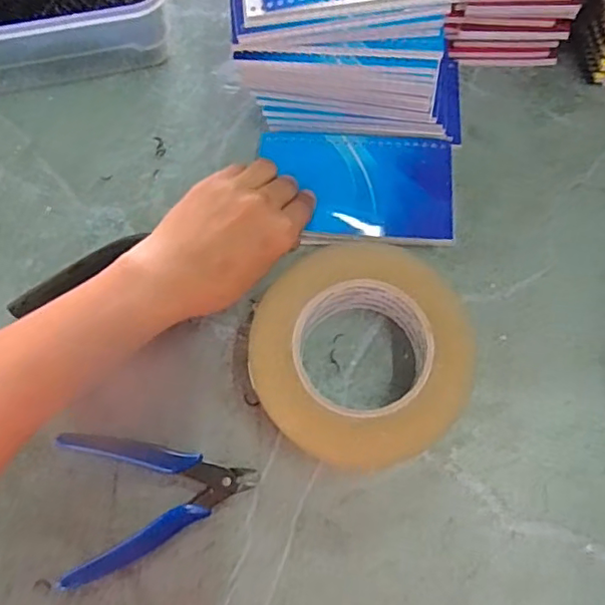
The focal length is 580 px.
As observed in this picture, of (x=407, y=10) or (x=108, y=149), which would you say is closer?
(x=407, y=10)

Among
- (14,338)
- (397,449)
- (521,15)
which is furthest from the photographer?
(521,15)

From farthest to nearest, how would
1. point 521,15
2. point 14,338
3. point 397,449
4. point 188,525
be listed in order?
1. point 521,15
2. point 188,525
3. point 397,449
4. point 14,338

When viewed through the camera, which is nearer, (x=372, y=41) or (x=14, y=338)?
(x=14, y=338)

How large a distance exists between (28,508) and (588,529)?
0.338 metres

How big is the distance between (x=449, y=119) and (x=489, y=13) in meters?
0.082

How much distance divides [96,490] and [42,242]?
17.8 cm

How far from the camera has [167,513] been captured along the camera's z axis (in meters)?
0.362

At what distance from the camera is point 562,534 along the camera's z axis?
0.351 m

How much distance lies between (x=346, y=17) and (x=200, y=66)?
0.171 m

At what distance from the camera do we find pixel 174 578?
354 millimetres

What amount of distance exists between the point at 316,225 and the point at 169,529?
212 millimetres

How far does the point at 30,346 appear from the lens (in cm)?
27.7

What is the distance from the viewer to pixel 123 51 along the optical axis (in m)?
0.456

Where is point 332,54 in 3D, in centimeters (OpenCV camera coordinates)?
(1.9, -15.9, 36.3)

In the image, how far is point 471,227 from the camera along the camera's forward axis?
16.30 inches

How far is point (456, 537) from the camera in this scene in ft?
1.162

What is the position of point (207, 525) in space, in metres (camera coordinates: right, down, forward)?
(-0.057, 0.133, 0.360)

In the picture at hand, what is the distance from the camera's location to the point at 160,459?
373 millimetres

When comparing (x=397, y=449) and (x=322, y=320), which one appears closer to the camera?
(x=397, y=449)

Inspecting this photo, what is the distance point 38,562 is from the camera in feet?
1.181

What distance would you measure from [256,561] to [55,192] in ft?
0.966

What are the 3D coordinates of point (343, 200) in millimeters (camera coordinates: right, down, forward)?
(29, -72, 404)
